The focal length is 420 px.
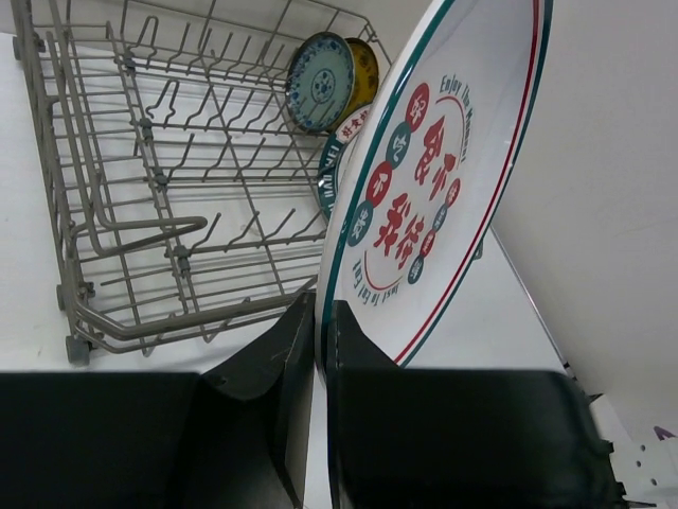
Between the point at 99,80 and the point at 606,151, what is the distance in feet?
2.767

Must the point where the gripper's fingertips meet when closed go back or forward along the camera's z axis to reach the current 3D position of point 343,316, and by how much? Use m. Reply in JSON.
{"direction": "back", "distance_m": 0.030}

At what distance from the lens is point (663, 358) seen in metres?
0.727

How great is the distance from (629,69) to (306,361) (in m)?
0.890

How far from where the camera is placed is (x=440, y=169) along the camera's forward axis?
205 mm

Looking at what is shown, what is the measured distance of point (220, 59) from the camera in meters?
0.645

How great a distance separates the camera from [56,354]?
0.392 metres

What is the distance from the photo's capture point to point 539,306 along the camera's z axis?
87.3 cm

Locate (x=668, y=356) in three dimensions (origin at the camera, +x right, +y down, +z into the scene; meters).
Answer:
(0.578, 0.172, 0.720)

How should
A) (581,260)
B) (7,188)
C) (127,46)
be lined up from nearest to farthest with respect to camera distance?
1. (7,188)
2. (127,46)
3. (581,260)

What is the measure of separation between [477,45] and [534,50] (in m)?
0.051

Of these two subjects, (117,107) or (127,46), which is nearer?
(117,107)

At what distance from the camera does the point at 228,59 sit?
2.146 ft

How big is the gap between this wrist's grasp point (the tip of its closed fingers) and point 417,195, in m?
0.077

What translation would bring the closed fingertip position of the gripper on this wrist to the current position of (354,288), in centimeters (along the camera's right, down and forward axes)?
(1.3, -0.4, 2.7)

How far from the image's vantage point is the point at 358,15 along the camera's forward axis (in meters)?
0.687

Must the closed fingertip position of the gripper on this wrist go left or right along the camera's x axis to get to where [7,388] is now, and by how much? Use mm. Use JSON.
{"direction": "left", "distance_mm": 20}

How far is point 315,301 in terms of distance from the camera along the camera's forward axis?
133 millimetres

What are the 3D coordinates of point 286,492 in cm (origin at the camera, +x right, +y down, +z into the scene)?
(-1.0, 4.4, 7.8)

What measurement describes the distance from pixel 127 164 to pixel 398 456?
55.8 centimetres

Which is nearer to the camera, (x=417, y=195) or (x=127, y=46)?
(x=417, y=195)

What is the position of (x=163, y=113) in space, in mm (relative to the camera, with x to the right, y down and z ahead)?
(-240, -197, 565)

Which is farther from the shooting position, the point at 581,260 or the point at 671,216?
the point at 581,260

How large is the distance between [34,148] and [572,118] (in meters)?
0.889

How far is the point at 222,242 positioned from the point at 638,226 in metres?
0.717

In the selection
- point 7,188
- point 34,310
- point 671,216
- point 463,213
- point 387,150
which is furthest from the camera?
point 671,216

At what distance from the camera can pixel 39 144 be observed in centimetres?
46.5
